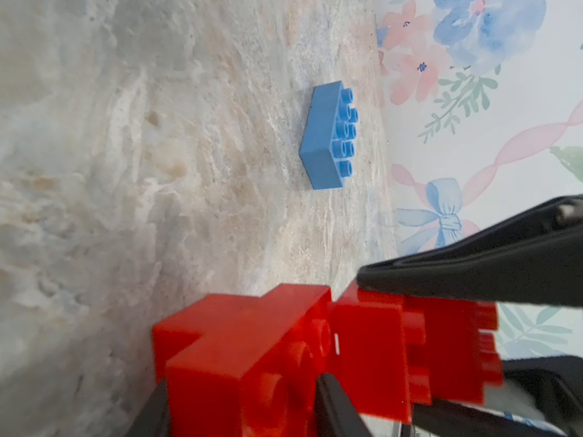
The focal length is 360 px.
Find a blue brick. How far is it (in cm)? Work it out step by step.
Pixel: (327, 137)
Endpoints: (323, 189), (334, 81)
Apparent span = sqrt((334 - 323)**2 + (189 - 81)**2) = 109 px
Physical span ~ 6.8 cm
Depth = focal length * physical span / apparent span = 360 * 6.8 / 109 = 22.5 cm
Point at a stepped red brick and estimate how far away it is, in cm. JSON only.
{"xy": [411, 357], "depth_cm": 11.0}
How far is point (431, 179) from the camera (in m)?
0.572
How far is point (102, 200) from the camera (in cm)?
9.2
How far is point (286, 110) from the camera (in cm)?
20.5
